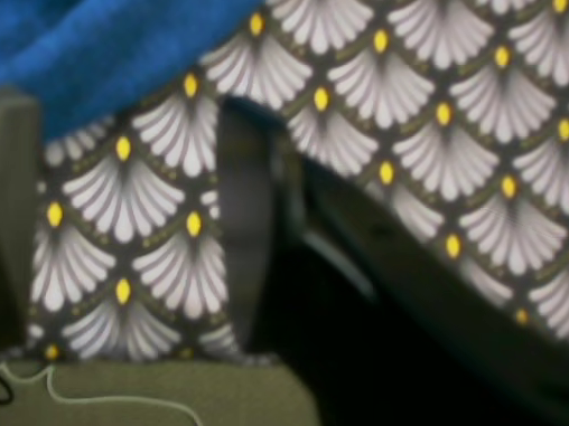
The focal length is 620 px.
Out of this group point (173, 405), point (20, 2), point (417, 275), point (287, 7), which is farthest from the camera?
point (173, 405)

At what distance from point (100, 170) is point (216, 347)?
5.9 cm

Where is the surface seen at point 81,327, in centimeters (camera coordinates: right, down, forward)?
(-5.5, 3.1, 16.0)

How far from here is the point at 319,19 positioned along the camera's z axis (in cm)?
18.5

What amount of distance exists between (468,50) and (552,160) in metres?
0.042

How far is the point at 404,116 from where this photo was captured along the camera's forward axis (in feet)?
0.639

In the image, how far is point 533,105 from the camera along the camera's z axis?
0.686 feet

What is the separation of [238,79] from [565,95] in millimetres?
103

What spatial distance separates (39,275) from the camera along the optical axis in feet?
0.510

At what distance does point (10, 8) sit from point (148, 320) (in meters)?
0.094

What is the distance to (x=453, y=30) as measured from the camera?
20.0 centimetres

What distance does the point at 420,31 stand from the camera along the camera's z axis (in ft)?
0.646

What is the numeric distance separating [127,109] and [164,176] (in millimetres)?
22

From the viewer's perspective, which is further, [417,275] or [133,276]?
[133,276]

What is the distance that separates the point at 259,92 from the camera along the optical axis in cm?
17.9

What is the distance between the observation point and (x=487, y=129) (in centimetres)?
20.4

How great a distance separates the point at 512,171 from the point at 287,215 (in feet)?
0.450

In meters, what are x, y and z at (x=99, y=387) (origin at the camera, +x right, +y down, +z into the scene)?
(-0.272, 0.259, 0.876)

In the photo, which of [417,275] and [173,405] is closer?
[417,275]

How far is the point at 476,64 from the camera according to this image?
20.3cm

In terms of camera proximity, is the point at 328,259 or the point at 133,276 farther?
the point at 133,276

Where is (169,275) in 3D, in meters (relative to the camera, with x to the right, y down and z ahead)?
(-0.032, 0.017, 0.167)

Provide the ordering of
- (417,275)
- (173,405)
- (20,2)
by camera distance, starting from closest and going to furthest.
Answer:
(417,275)
(20,2)
(173,405)
